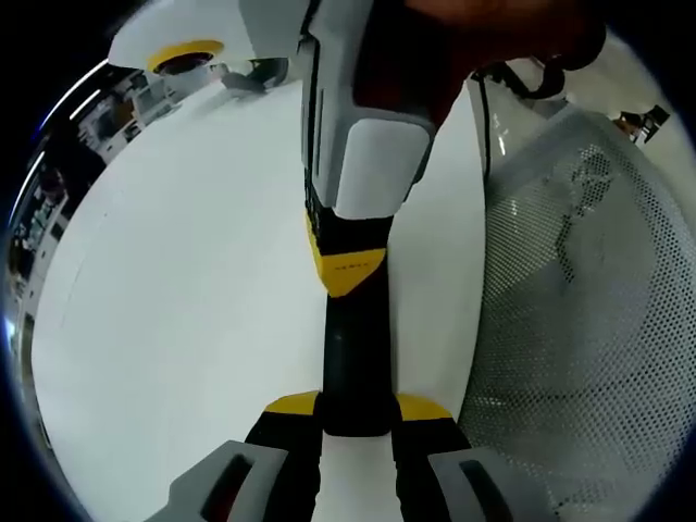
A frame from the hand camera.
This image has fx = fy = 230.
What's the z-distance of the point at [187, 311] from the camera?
14.3 centimeters.
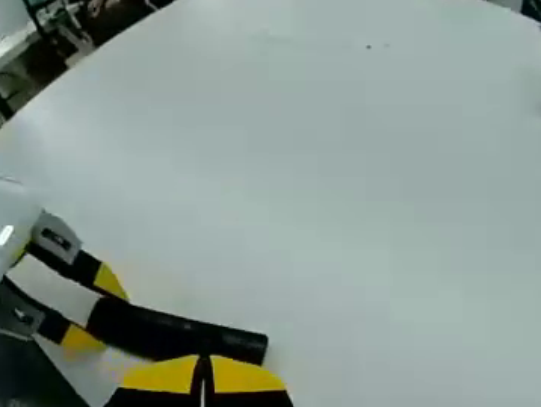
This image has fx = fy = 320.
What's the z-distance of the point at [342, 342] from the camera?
21.2 centimeters.
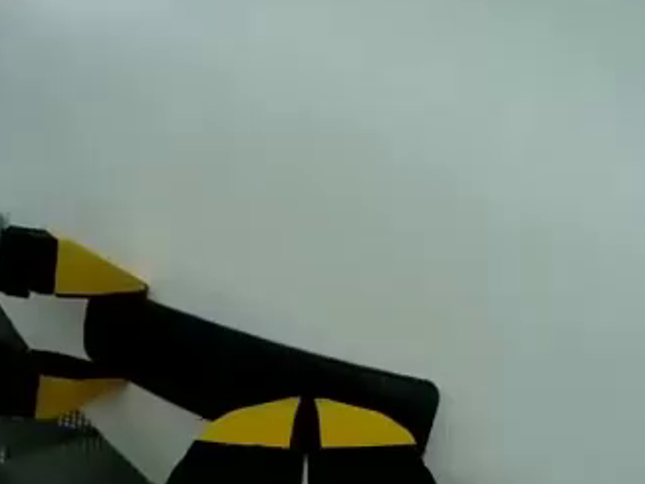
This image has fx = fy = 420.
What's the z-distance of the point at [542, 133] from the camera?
13.0 centimeters.
